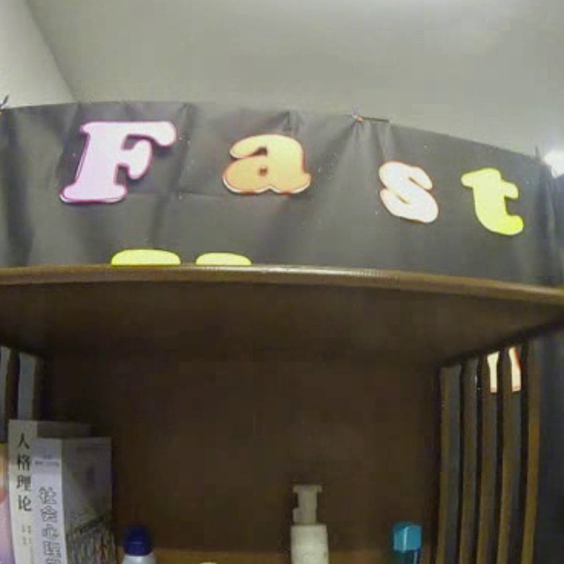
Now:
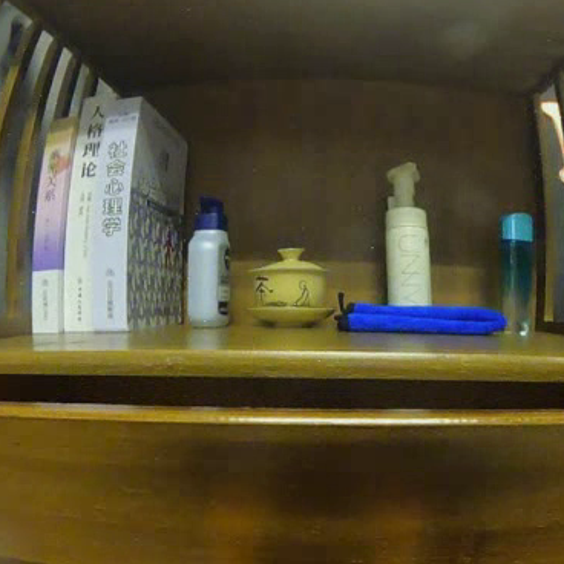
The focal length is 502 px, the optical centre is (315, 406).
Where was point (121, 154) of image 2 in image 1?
[51, 500]
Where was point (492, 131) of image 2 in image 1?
[400, 405]
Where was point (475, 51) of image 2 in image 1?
[386, 345]
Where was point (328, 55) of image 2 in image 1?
[242, 347]
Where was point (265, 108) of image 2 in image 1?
[183, 390]
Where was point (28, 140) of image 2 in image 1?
out of view
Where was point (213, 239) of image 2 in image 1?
out of view
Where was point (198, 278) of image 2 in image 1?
out of view
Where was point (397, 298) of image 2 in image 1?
out of view
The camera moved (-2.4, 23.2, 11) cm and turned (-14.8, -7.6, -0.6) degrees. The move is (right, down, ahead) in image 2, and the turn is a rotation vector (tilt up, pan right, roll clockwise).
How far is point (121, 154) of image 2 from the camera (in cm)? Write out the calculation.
Match in image 1: (51, 500)
Lens distortion: too large to triangulate
Depth by eye ≈ 36.3 cm
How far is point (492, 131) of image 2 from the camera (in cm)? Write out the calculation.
Match in image 1: (400, 405)
Lens distortion: too large to triangulate
Depth by eye ≈ 51.0 cm
